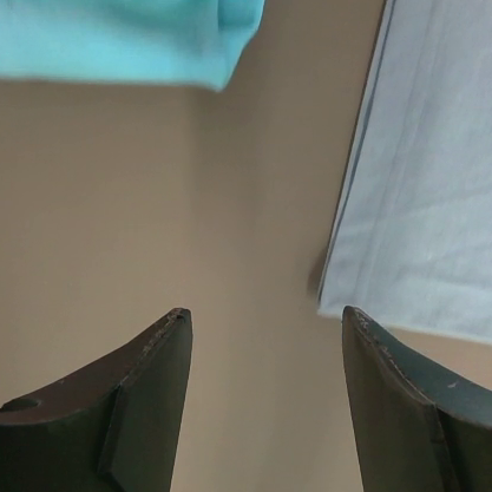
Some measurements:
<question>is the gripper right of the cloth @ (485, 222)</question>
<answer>no</answer>
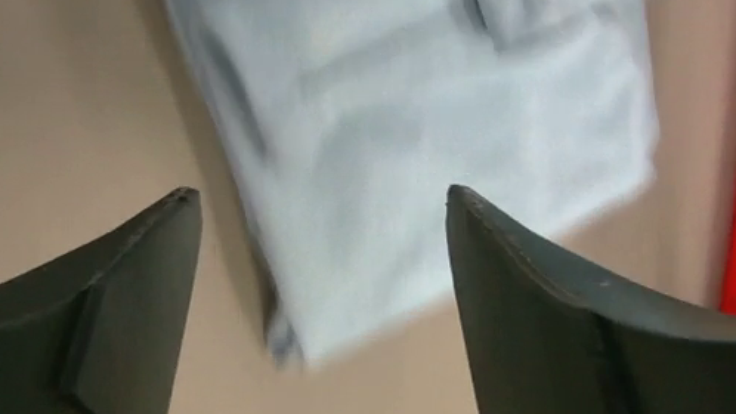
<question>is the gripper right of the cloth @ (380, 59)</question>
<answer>no</answer>
